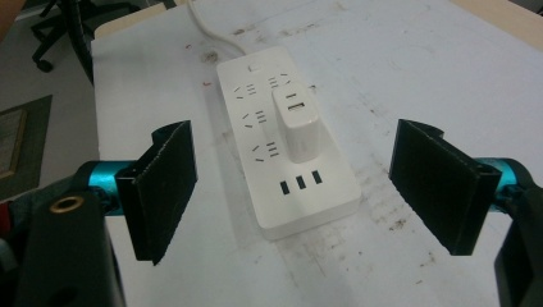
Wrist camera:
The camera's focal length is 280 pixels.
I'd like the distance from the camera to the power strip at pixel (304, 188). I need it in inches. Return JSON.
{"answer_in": 8.9}
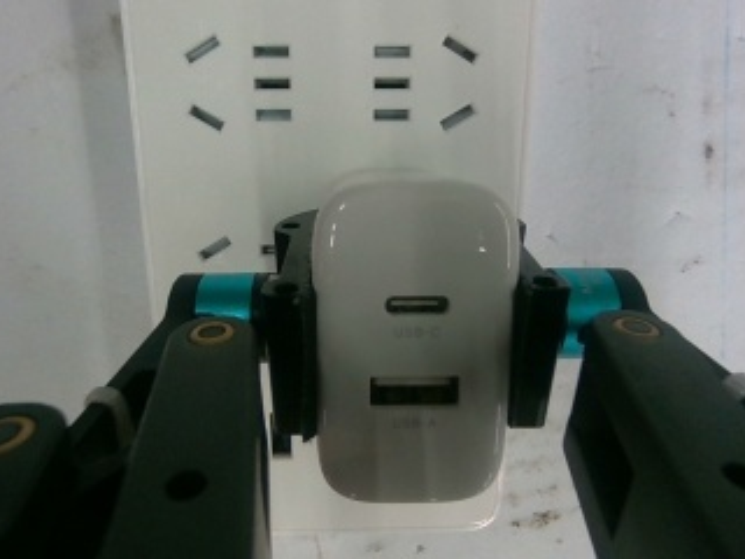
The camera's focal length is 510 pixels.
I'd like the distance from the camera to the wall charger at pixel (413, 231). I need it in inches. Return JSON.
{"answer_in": 3.0}
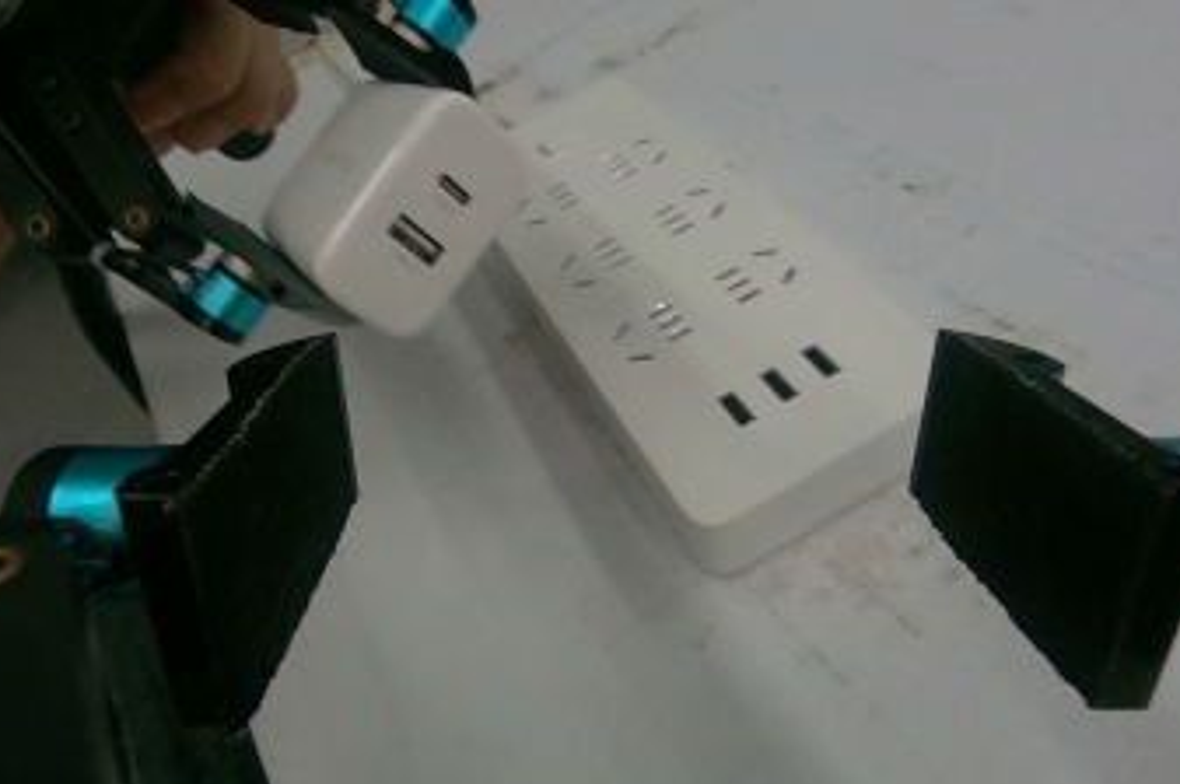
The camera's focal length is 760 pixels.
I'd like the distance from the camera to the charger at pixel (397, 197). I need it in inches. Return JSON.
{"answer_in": 6.1}
